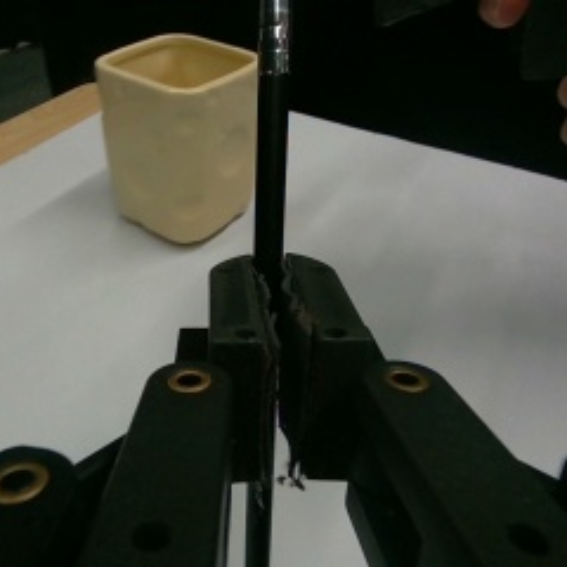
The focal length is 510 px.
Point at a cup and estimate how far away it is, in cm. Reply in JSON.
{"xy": [183, 116], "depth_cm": 28.7}
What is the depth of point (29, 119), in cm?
54.3
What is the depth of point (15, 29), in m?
2.316
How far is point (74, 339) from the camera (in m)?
0.291
